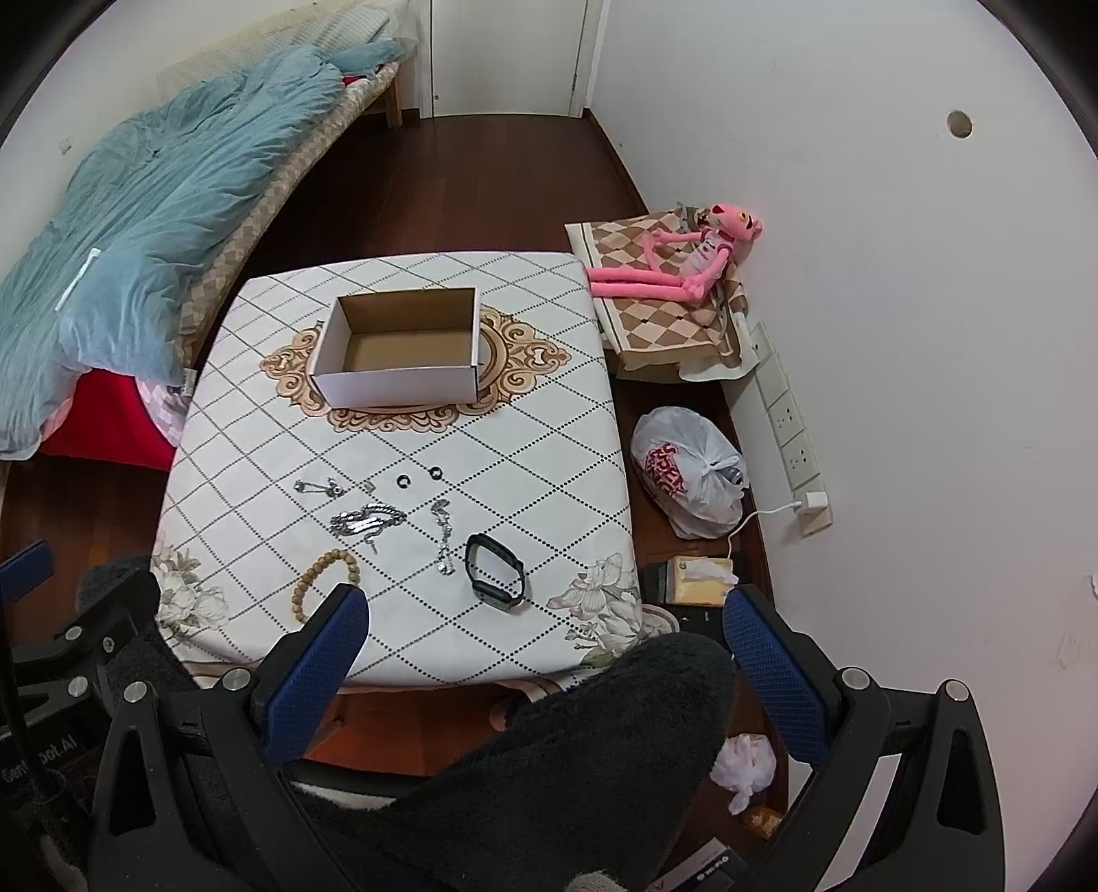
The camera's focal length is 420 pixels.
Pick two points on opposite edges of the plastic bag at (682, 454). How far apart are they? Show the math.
Actual span: about 31.3 cm
Edges: (652, 409), (732, 529)
Apparent span = sqrt((732 - 652)^2 + (529 - 409)^2) = 144 px
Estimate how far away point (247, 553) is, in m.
0.371
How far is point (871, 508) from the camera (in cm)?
51.5
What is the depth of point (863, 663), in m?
0.492
